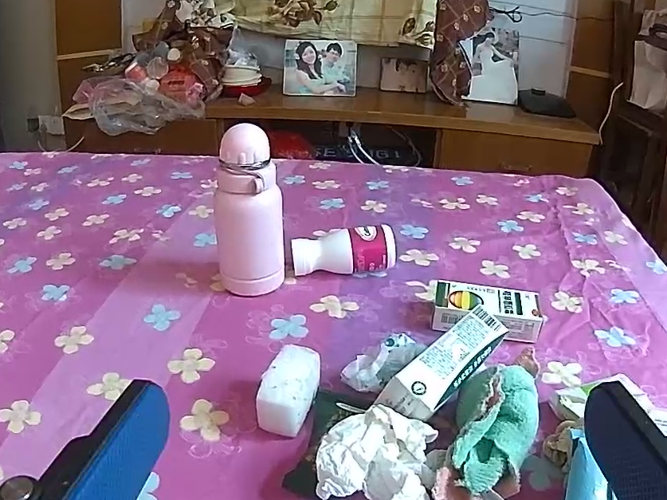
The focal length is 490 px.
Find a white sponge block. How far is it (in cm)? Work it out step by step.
Position in the image: (288, 386)
Opposite edges: (260, 380), (314, 398)
Size in pixels = √((314 − 260)² + (398 − 380)²) = 57 px
Physical size ≈ 4.0 cm
Distance = focal length × physical size ÷ size in pixels = 490 × 4.0 ÷ 57 = 34.4 cm
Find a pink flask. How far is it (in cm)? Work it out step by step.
Position in the image: (248, 195)
Opposite edges: (215, 210), (282, 208)
Size in pixels = √((282 − 215)² + (210 − 208)²) = 67 px
Physical size ≈ 6.5 cm
Distance = focal length × physical size ÷ size in pixels = 490 × 6.5 ÷ 67 = 47.5 cm
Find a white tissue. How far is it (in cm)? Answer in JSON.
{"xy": [372, 454], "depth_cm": 27.8}
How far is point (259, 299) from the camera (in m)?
0.485
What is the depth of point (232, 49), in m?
1.553
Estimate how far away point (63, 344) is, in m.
0.390
